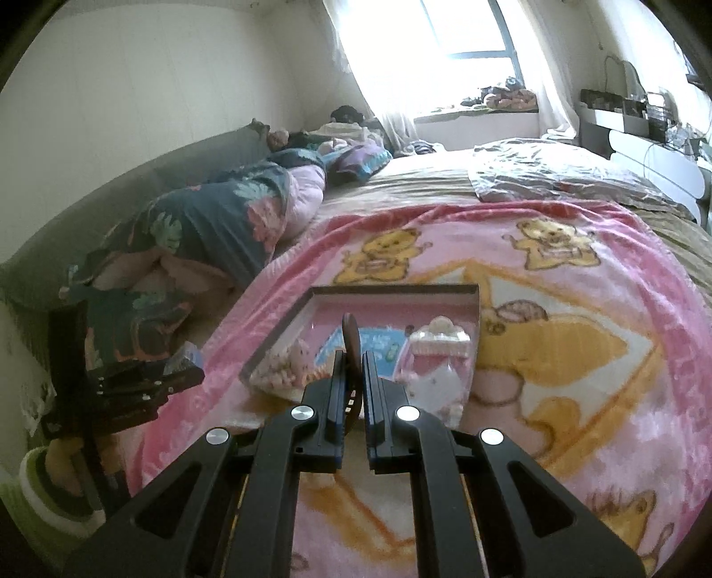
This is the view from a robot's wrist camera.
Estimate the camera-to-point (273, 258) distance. Approximately 28.9 inches.
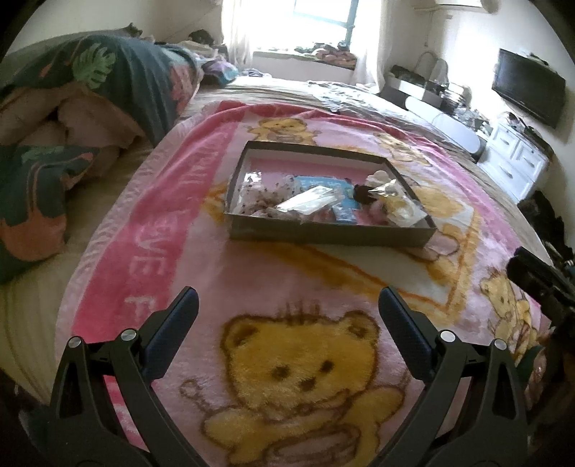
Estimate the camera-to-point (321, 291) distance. Approximately 9.0 inches.
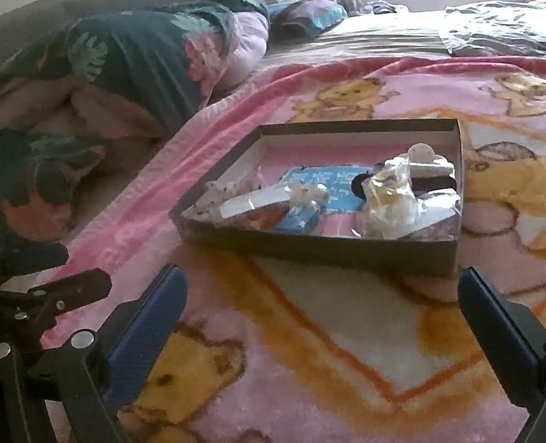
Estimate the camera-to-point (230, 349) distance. Approximately 10.0 inches.
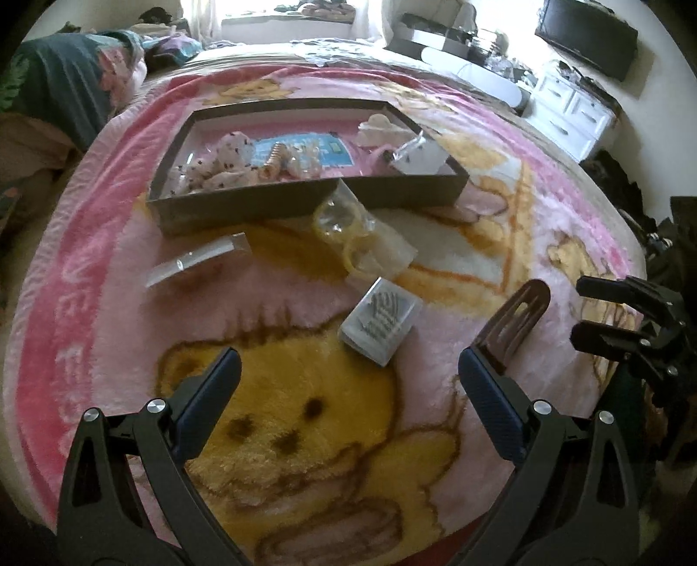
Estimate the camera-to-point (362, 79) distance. Approximately 21.8 inches.
